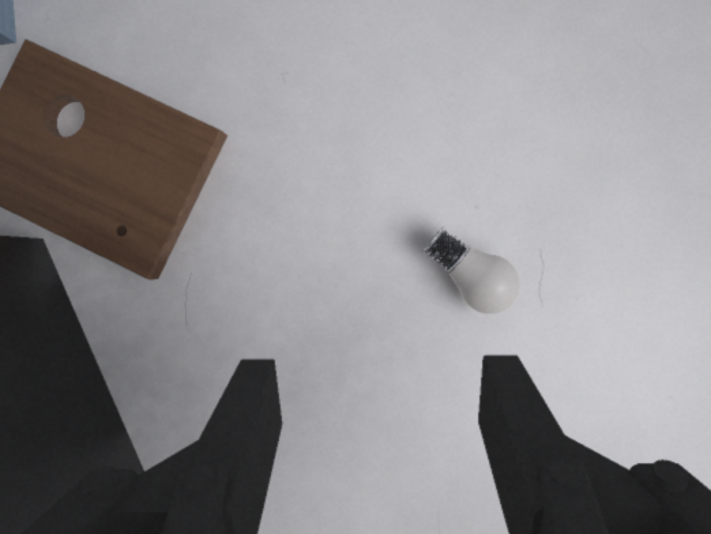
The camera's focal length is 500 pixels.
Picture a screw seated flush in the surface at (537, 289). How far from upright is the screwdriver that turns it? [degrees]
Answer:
0
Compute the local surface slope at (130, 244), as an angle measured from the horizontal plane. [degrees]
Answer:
0
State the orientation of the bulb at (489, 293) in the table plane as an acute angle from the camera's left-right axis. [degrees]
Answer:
39
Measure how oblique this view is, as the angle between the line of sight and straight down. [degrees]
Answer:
3
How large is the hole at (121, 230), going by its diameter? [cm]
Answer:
0.4
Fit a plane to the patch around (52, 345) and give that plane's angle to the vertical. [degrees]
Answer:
0
